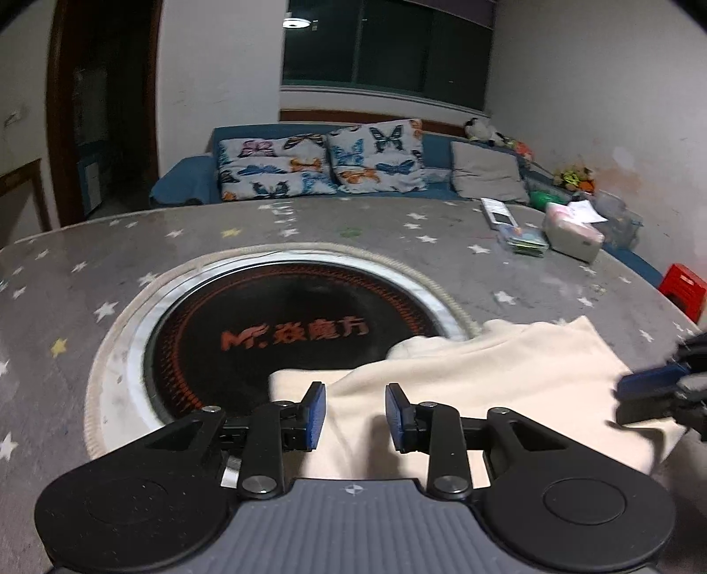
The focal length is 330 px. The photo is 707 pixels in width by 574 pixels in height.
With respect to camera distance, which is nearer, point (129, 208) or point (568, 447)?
point (568, 447)

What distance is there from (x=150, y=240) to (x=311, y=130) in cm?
168.8

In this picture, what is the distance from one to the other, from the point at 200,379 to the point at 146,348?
0.060 meters

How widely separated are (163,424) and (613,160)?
2625 mm

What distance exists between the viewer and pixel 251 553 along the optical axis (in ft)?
0.127

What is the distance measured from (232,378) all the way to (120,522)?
175 mm

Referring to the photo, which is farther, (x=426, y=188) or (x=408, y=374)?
(x=426, y=188)

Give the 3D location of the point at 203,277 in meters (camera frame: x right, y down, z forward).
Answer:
(-0.152, -0.032, 0.303)

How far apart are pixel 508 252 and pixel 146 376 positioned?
1.451 feet

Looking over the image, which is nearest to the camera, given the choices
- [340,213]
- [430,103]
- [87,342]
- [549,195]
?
[87,342]

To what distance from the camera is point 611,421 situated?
170mm

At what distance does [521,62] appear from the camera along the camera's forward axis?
2.049 metres

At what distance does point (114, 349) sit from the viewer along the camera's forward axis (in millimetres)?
206

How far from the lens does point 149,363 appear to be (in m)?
0.204

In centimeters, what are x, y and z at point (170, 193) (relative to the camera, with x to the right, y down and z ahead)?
(-72.0, -45.6, 107.4)

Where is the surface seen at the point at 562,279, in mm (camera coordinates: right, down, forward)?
(271, -40, 369)

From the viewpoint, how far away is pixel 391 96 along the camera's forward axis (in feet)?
7.377

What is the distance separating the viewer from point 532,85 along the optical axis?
205.6 cm

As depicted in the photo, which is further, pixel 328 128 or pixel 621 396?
pixel 328 128

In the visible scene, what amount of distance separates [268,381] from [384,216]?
345mm

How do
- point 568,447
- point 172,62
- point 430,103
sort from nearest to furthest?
1. point 568,447
2. point 172,62
3. point 430,103

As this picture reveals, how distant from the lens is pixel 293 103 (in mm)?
2039

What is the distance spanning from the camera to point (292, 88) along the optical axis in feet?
6.582
